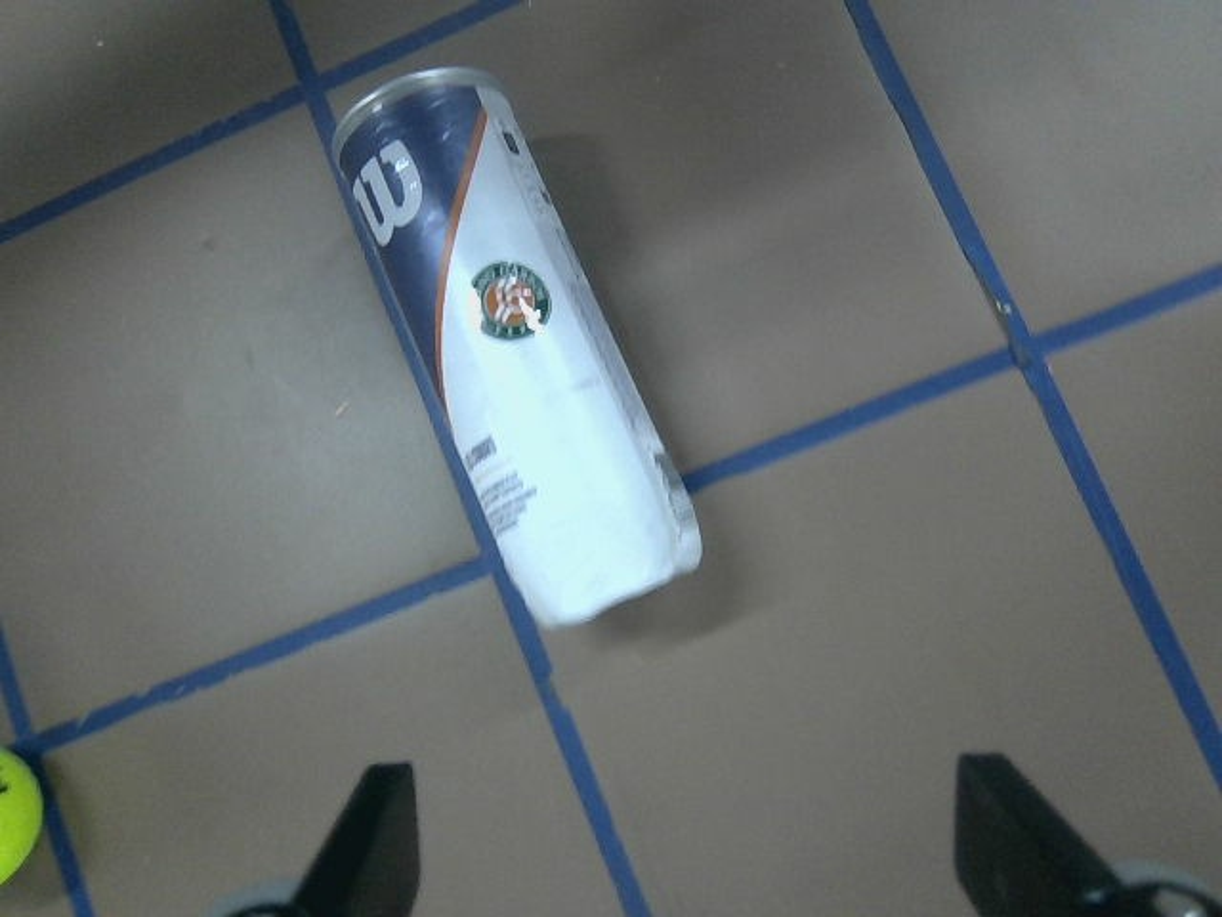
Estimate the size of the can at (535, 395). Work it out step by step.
Actual size ≈ 20.7 cm
Edge pixels: (391, 81), (627, 597)
Size in pixels = √((627 - 391)² + (597 - 81)²) = 567 px
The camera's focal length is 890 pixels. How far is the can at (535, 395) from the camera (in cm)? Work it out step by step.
Distance = focal length × actual size / size in pixels = 890 × 20.7 / 567 = 32.5 cm
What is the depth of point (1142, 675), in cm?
35.0
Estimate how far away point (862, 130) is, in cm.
37.9
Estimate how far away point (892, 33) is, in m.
0.381
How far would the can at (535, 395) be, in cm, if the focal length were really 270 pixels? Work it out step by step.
Distance = focal length × actual size / size in pixels = 270 × 20.7 / 567 = 9.9 cm
